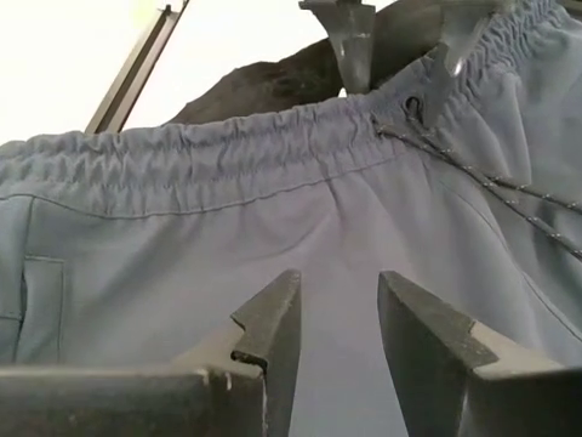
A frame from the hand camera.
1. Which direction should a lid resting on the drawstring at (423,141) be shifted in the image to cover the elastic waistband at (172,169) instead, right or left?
left
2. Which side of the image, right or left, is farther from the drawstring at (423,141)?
left
